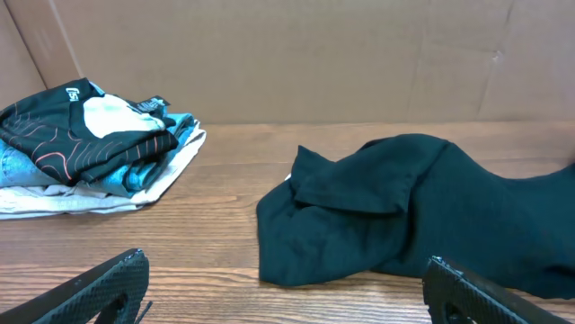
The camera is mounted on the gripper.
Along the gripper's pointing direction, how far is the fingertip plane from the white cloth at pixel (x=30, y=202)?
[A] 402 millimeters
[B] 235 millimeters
[B] 235 millimeters
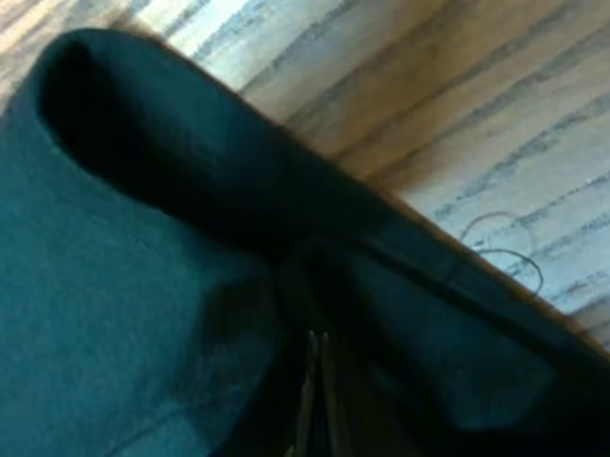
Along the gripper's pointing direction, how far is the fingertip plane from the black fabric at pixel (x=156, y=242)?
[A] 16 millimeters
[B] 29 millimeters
[B] 29 millimeters
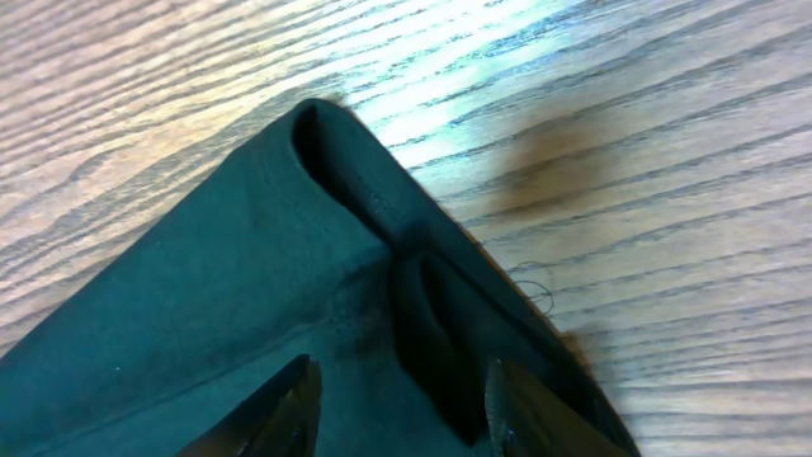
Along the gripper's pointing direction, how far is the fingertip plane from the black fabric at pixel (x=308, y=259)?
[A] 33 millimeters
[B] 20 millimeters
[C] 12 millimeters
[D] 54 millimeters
[D] 54 millimeters
